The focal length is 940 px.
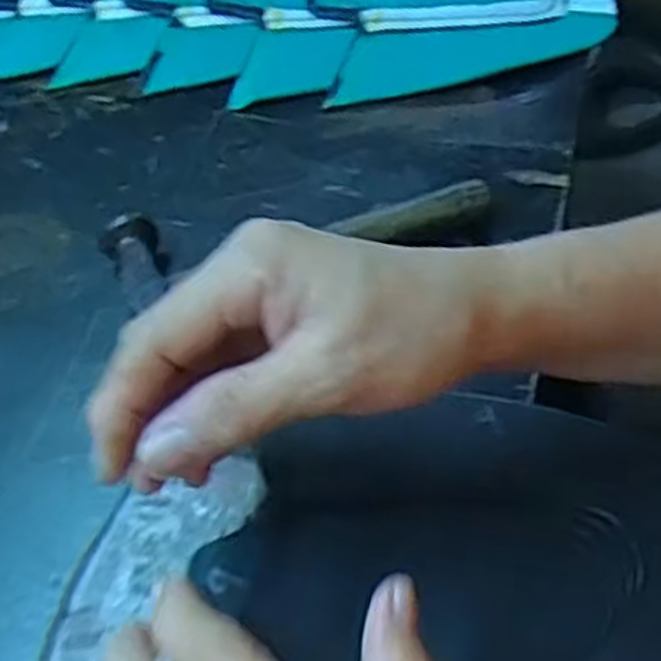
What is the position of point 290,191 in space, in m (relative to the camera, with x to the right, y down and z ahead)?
(-0.021, -0.076, 0.511)

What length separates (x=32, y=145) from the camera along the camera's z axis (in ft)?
1.82

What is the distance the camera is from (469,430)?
37.7cm

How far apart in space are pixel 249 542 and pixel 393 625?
0.305 ft

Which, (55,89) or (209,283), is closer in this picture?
(209,283)

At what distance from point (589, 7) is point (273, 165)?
0.806ft

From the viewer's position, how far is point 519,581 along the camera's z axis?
33.4 centimetres

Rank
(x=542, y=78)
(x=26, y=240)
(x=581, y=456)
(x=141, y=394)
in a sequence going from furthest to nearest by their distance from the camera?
(x=542, y=78) → (x=26, y=240) → (x=581, y=456) → (x=141, y=394)

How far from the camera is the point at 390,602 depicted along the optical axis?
0.27m

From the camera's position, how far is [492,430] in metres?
0.38

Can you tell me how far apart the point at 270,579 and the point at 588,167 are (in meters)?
1.36

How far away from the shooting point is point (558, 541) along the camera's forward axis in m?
0.34

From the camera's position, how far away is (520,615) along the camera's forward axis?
1.071 ft

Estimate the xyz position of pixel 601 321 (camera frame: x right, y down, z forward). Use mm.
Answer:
(88, -3, 303)

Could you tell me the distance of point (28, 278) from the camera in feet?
1.58

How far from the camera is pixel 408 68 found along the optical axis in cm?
56.6

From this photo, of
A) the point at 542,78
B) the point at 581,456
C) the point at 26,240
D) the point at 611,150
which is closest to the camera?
the point at 581,456

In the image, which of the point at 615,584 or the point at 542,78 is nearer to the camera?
the point at 615,584

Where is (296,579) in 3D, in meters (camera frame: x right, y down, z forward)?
(-0.012, 0.088, 0.339)

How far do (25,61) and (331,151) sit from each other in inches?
8.96

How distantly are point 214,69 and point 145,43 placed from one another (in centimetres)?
5.7

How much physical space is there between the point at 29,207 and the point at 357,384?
0.31m

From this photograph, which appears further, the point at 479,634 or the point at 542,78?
the point at 542,78
